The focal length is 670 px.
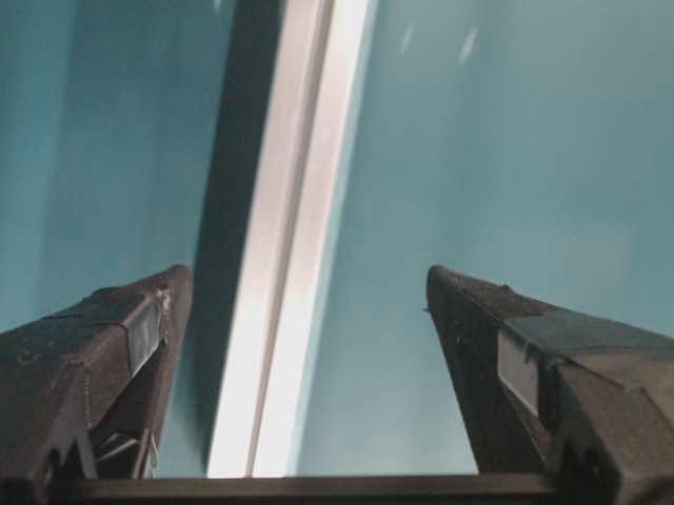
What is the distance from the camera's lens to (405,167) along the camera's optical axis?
0.306 m

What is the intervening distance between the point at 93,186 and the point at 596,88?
231 mm

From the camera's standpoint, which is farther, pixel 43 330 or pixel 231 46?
pixel 231 46

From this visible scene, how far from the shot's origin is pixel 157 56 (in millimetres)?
287

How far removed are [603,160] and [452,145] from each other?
72 mm

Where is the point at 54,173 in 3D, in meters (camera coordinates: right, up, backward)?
(-0.116, 0.032, -0.287)

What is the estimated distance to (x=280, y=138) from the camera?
271 millimetres

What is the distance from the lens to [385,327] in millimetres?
310

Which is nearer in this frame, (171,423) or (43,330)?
(43,330)

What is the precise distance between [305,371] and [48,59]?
0.577 feet

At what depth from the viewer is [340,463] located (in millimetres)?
308

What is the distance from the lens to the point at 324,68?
27.1cm

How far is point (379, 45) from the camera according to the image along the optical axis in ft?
0.988

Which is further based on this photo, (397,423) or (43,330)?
(397,423)

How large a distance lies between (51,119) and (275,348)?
0.448ft

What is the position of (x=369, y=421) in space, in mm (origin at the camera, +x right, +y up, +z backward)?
(20, -80, -309)

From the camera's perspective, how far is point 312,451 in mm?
307

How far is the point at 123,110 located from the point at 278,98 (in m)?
0.069

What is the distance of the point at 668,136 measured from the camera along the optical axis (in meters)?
0.312

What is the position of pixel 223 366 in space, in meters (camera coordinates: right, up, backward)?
(-0.045, -0.053, -0.298)

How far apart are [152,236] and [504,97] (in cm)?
17.1
